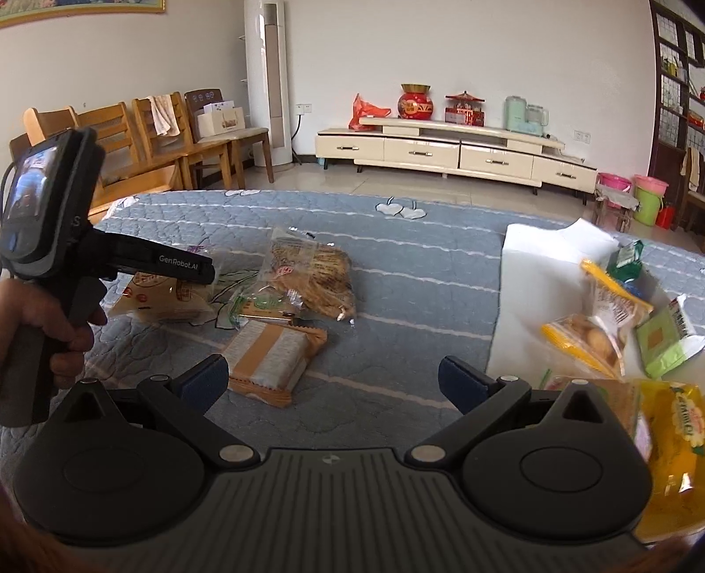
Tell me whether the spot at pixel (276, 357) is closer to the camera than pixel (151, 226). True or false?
true
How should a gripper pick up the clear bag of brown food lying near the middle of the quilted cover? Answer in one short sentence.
Pinch it gently by a loose edge of the wrapper so the food inside isn't crushed.
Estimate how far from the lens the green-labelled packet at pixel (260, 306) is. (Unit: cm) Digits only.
25.9
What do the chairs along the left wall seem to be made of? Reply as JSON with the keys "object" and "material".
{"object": "chairs", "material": "wood"}
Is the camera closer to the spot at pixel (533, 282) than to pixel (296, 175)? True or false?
true
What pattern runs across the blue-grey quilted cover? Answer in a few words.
Pale wavy stripes
